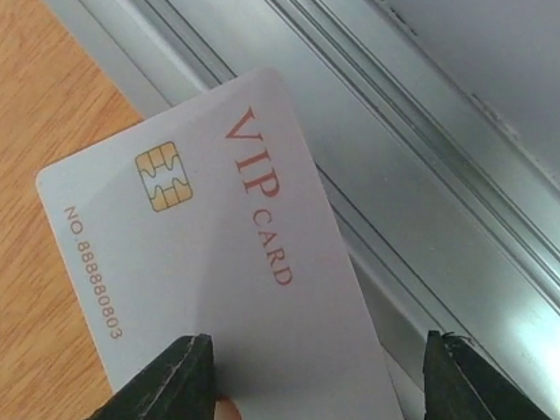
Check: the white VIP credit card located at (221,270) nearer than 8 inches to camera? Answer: Yep
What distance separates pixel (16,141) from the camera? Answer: Roughly 10.9 centimeters
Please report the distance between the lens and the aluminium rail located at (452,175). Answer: Roughly 12.9 centimeters
